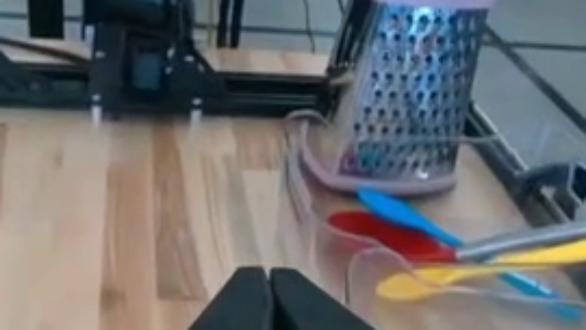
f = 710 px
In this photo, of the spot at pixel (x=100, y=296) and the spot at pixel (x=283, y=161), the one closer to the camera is the spot at pixel (x=100, y=296).
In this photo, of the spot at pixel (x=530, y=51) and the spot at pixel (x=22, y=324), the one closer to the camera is the spot at pixel (x=22, y=324).
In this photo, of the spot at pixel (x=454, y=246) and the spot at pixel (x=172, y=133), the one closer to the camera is the spot at pixel (x=454, y=246).
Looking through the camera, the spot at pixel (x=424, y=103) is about 65.7 centimetres away.
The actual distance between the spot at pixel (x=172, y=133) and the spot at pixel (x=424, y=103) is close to 26.0 centimetres.
